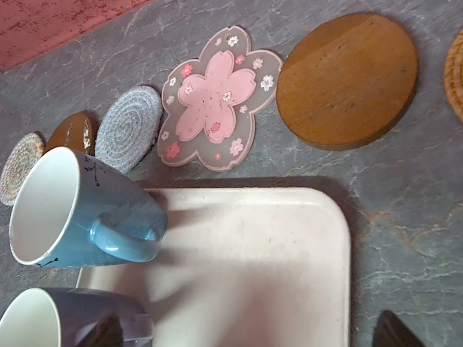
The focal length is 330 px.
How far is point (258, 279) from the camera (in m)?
0.250
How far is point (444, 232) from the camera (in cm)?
20.2
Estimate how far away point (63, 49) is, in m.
0.583
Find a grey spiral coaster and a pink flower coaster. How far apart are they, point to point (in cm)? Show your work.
Grey spiral coaster: at (132, 120), depth: about 39.4 cm
Pink flower coaster: at (220, 87), depth: about 34.0 cm
Difference in the image plane: about 11.2 cm
Depth difference = 39.4 - 34.0 = 5.4 cm
Straight-line distance = sqrt(difference in the image plane^2 + depth difference^2) = sqrt(11.2^2 + 5.4^2) = 12.4 cm
